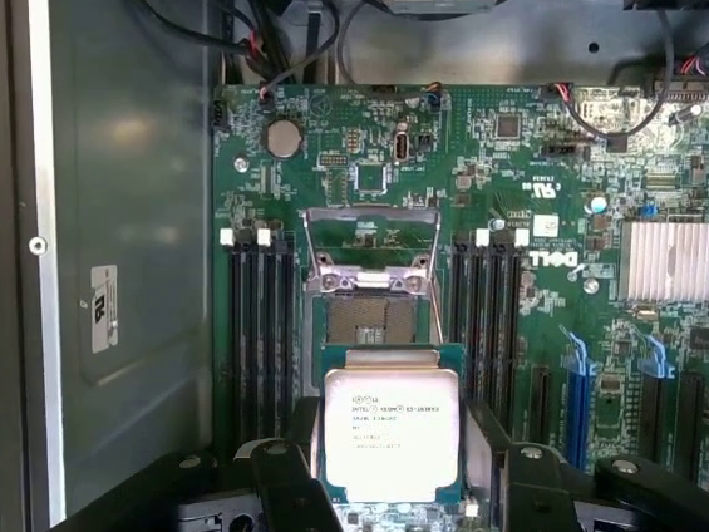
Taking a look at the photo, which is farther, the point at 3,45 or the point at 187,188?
the point at 187,188

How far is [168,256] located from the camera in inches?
9.02

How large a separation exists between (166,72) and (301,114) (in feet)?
0.250

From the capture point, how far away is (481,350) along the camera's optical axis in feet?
0.894

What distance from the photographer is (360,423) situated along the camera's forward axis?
5.53 inches

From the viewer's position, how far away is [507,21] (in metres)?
0.275

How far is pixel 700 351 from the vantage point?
270mm

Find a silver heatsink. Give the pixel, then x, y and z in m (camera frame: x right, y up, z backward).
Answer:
(666,261), at (0.162, 0.002, -0.256)

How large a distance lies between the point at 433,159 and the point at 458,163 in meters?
0.014

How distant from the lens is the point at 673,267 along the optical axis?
10.12 inches

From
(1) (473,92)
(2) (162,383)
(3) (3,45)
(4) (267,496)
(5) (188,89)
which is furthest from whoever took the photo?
(1) (473,92)

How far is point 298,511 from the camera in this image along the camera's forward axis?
0.081 metres

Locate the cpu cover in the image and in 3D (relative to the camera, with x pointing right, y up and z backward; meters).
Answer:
(372, 252), at (0.010, 0.007, -0.276)

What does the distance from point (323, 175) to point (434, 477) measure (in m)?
0.179

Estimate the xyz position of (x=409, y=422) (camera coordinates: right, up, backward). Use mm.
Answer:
(16, -44, -140)

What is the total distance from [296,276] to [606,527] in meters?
0.206

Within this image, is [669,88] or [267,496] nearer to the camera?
[267,496]

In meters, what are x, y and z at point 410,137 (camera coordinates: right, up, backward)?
(0.031, 0.070, -0.270)

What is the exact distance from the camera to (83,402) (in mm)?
162
